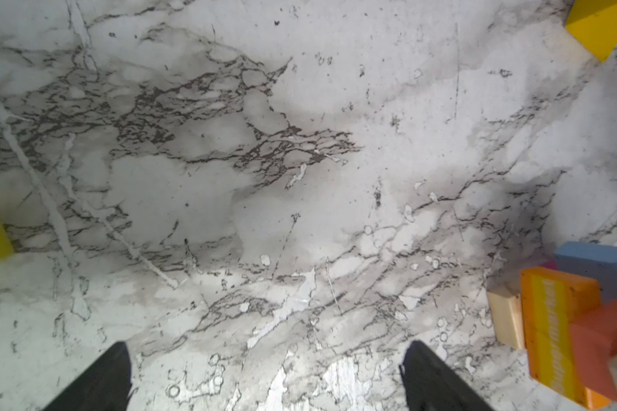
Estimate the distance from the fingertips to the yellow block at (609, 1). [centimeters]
I estimate 27.3 centimeters.
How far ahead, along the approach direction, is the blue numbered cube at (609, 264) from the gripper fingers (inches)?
2.3 inches or so.
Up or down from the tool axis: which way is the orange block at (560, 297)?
It's down.
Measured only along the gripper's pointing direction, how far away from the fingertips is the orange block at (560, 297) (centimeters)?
5.2 centimeters in the pointing direction.
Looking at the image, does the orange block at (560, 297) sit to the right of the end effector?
Yes
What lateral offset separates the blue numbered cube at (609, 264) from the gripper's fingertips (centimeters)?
Looks like 17.5 centimeters to the right.
